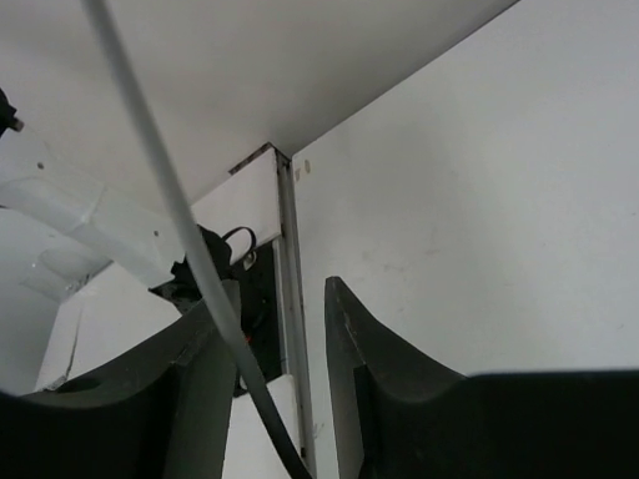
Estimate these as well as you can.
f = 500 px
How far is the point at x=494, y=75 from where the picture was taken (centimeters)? 55.2 centimeters
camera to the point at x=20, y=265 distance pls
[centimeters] 97.7 centimeters
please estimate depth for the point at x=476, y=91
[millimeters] 558 millimeters
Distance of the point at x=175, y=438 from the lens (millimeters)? 70 millimeters
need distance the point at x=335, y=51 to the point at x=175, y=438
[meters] 0.695 meters
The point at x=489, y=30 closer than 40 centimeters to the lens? no
